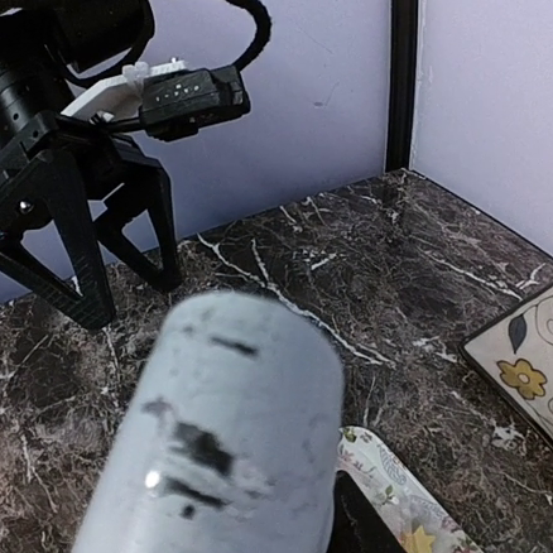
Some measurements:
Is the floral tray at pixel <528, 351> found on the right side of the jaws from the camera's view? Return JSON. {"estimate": true}
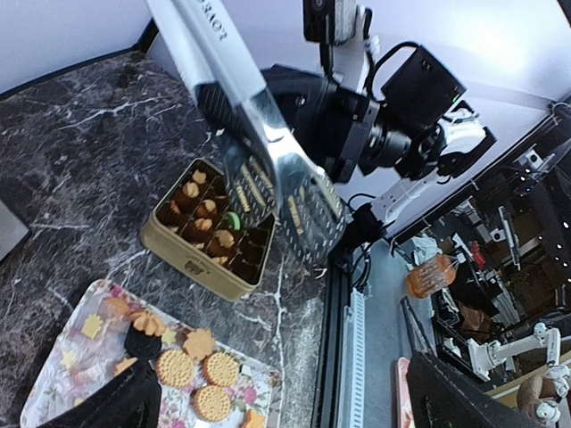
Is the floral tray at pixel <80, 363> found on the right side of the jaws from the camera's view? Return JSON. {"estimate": false}
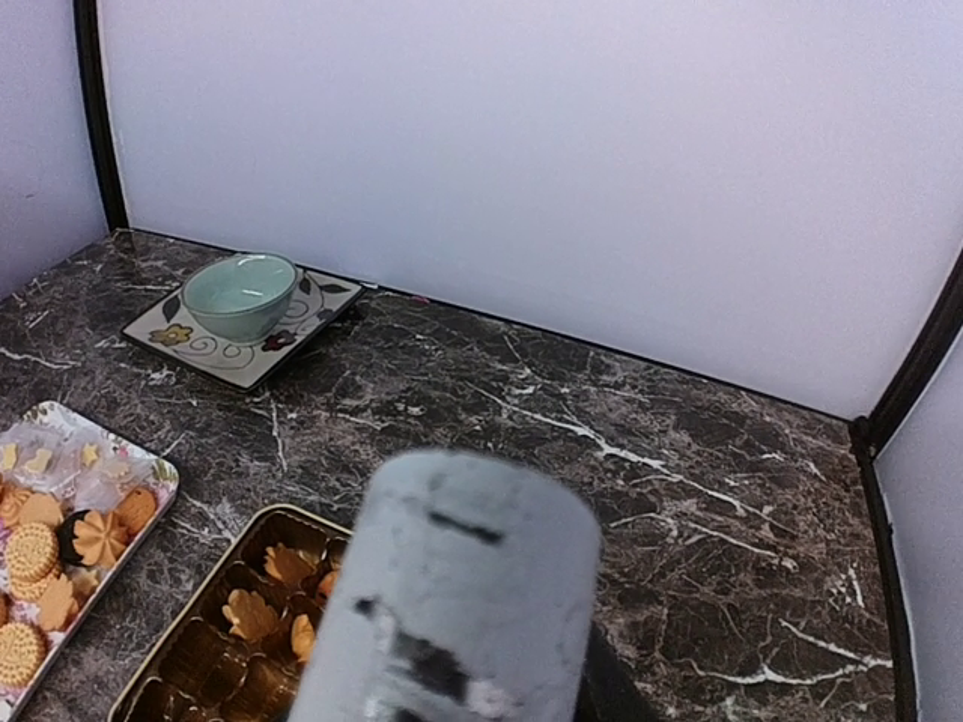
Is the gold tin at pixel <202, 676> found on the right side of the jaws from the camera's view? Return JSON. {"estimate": false}
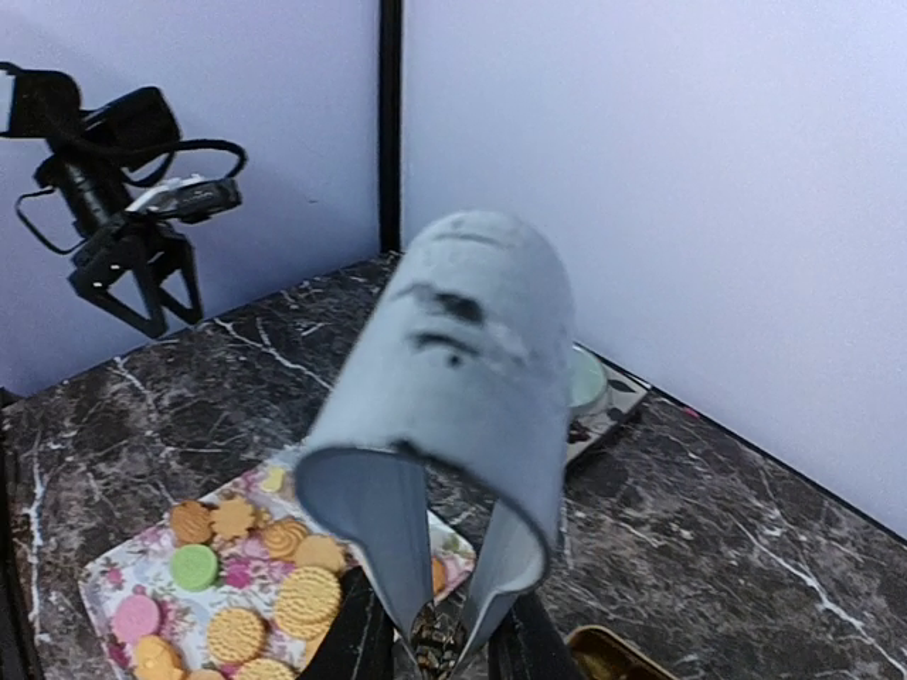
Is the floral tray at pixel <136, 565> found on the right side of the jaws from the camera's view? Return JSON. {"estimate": false}
